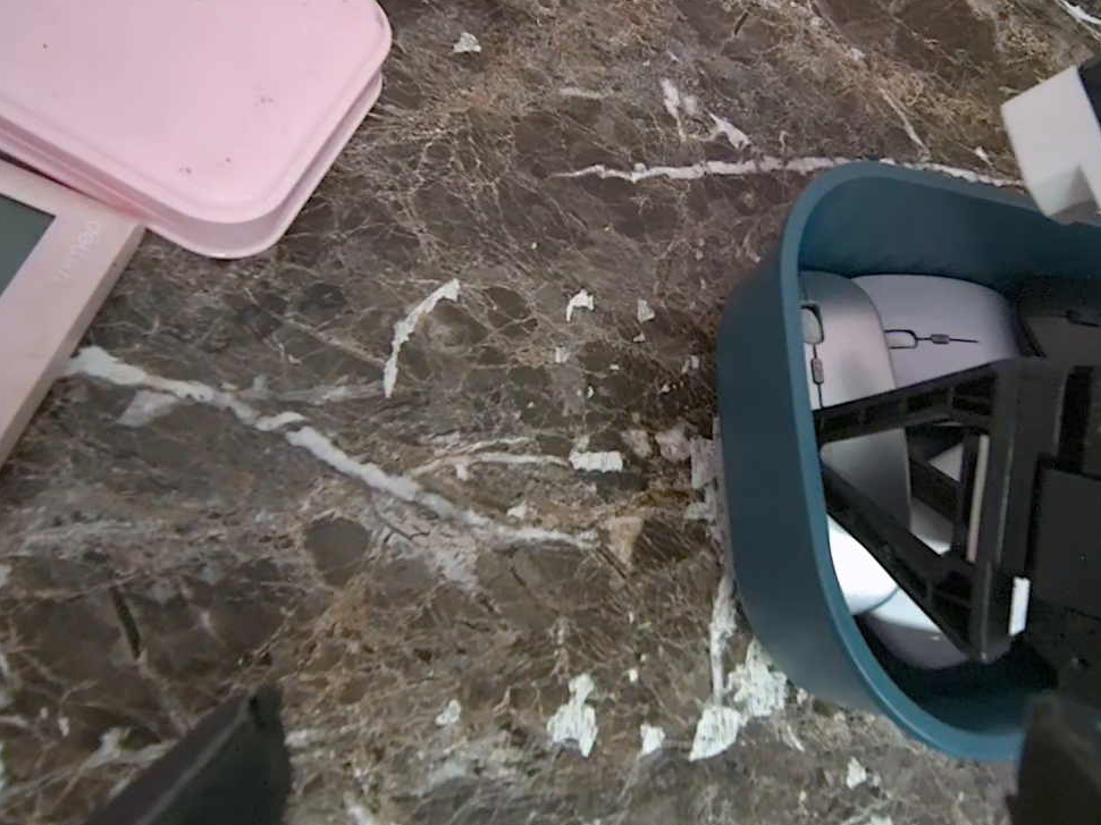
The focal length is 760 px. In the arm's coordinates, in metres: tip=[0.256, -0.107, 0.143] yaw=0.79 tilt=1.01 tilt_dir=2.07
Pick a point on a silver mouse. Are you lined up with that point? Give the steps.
Silver mouse: pixel (847, 344)
Where the gripper would land if lowered vertically: (440, 730)
Error right in the picture ≈ 0.121 m
Error up in the picture ≈ 0.112 m
Picture right, in the arm's axes = (cos(yaw), sin(yaw)) = (cos(0.79), sin(0.79)) = (0.704, 0.710)
Picture up, in the arm's axes = (-sin(yaw), cos(yaw)) = (-0.710, 0.704)
Move = error right · picture right + error up · picture up = 0.121 · (0.704, 0.710) + 0.112 · (-0.710, 0.704) = (0.006, 0.165) m
New position = tip + move = (0.256, -0.107) + (0.006, 0.165) = (0.262, 0.058) m
Length of the move = √(0.006² + 0.165²) = 0.165 m
Lined up (within 0.02 m)? 0.165 ≥ 0.02, so no
